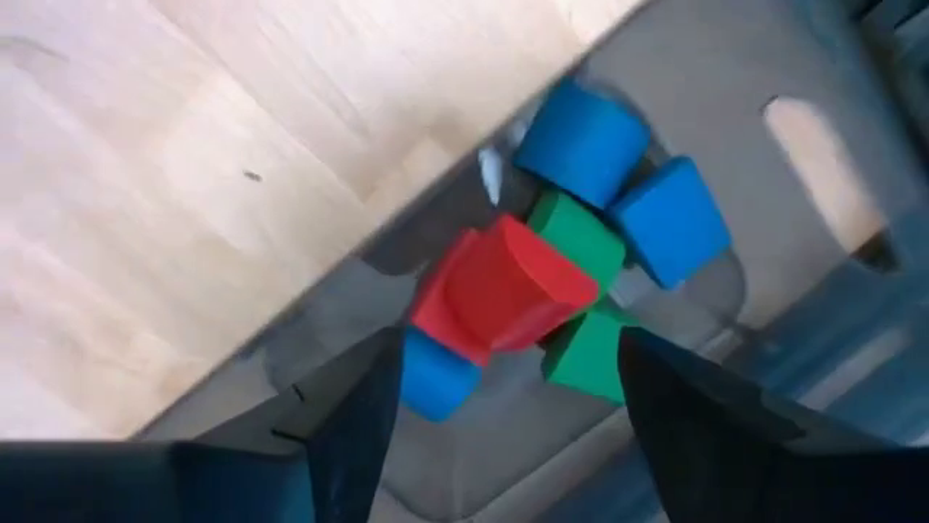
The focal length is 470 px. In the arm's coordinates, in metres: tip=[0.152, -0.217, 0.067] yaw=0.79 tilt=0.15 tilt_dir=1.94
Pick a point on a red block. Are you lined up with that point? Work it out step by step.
Red block: pixel (517, 288)
Going straight down, the gripper lands at: (499, 311)
Gap right in the picture ≈ 0.004 m
Gap up in the picture ≈ 0.007 m
Picture right, in the arm's axes = (cos(yaw), sin(yaw)) = (cos(0.79), sin(0.79)) = (0.704, 0.710)
Picture up, in the arm's axes = (-sin(yaw), cos(yaw)) = (-0.710, 0.704)
Move = gap right * picture right + gap up * picture up = 0.004 * (0.704, 0.710) + 0.007 * (-0.710, 0.704) = (-0.002, 0.008) m
Target = tip + move = (0.152, -0.217) + (-0.002, 0.008) = (0.150, -0.209) m
Distance to move = sqrt((-0.002)^2 + 0.008^2) = 0.008 m
Lined up (within 0.02 m)? 0.008 < 0.02, so yes
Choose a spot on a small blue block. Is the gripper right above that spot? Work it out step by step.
Small blue block: pixel (665, 217)
Going straight down, the gripper lands at: (499, 311)
Gap right in the picture ≈ 0.058 m
Gap up in the picture ≈ 0.024 m
Picture right, in the arm's axes = (cos(yaw), sin(yaw)) = (cos(0.79), sin(0.79)) = (0.704, 0.710)
Picture up, in the arm's axes = (-sin(yaw), cos(yaw)) = (-0.710, 0.704)
Move = gap right * picture right + gap up * picture up = 0.058 * (0.704, 0.710) + 0.024 * (-0.710, 0.704) = (0.024, 0.058) m
Target = tip + move = (0.152, -0.217) + (0.024, 0.058) = (0.176, -0.159) m
Distance to move = sqrt(0.024^2 + 0.058^2) = 0.063 m
Lined up (within 0.02 m)? 0.063 >= 0.02, so no
